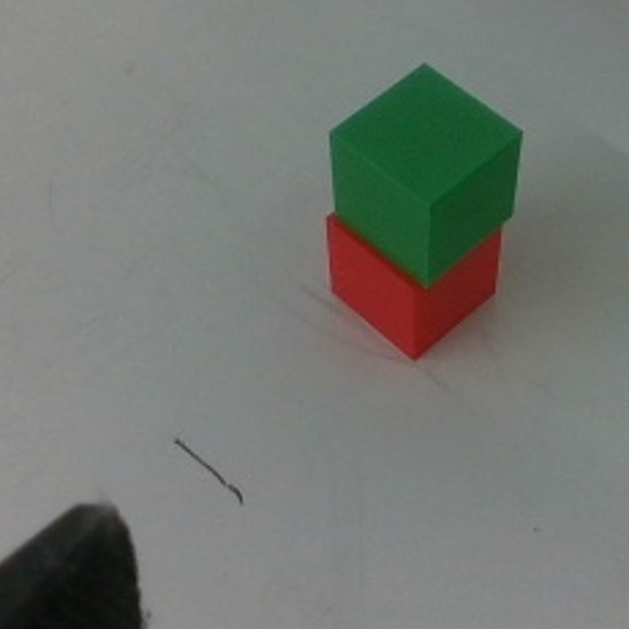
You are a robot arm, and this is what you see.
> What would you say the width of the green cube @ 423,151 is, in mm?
roughly 72 millimeters
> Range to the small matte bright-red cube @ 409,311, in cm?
roughly 48.4 centimeters
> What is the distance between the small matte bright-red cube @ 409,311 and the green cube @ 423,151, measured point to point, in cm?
roughly 7.7 centimeters
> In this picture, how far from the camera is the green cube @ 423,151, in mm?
roughly 435 millimeters
